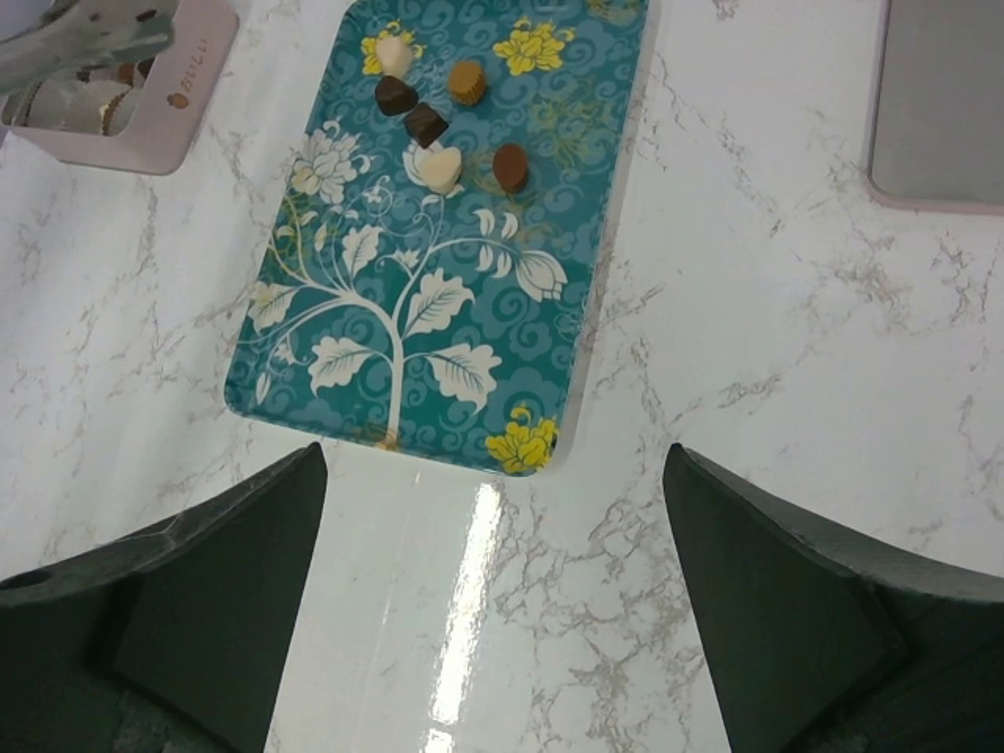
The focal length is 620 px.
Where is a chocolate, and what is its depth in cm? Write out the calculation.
Position in the image: (396, 98)
Edge pixels: (377, 88), (412, 109)
Size in the image = √((412 - 377)² + (109 - 88)²) = 41 px
Real size ≈ 3.2 cm
Distance = focal length × real size / size in the image = 620 × 3.2 / 41 = 48.4 cm
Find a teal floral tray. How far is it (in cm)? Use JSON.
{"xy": [413, 325], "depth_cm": 44.5}
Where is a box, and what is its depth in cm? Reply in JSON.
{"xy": [151, 145], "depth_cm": 54.2}
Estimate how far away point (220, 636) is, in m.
0.095
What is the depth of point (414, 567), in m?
0.405
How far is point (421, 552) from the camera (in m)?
0.406
